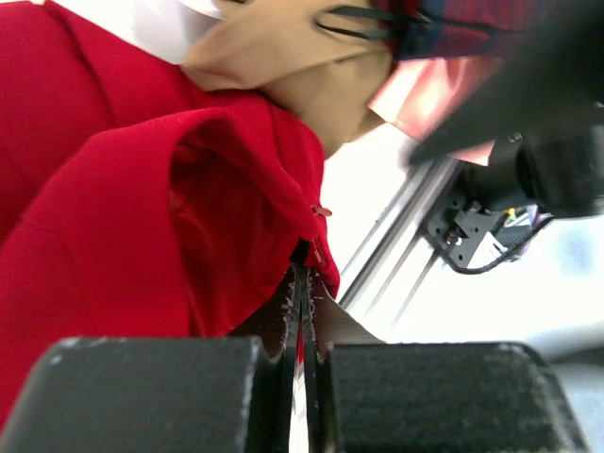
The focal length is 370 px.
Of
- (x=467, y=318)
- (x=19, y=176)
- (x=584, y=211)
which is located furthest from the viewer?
(x=467, y=318)

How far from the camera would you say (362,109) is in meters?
0.235

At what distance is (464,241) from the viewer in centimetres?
38.4

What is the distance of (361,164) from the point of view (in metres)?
0.354

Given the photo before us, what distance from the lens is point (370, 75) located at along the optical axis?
0.222 metres

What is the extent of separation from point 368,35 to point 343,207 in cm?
16.1

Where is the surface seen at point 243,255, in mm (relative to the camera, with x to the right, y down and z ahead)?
(-37, 16, 225)

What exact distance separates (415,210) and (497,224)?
12.6 cm

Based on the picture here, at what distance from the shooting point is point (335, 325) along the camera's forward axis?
85 mm

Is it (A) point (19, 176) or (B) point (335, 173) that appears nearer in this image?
(A) point (19, 176)

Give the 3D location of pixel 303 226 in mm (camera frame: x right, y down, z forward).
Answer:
(0, -1, 160)

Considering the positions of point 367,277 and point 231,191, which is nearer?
point 231,191

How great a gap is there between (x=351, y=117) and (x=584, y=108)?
0.449ft

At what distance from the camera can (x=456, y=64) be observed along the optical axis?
24.2cm

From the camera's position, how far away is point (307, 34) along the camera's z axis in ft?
0.667

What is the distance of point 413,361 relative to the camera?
3.2 centimetres

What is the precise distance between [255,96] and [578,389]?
20.95 inches

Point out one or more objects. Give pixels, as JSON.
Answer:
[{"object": "skirt", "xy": [142, 208]}]
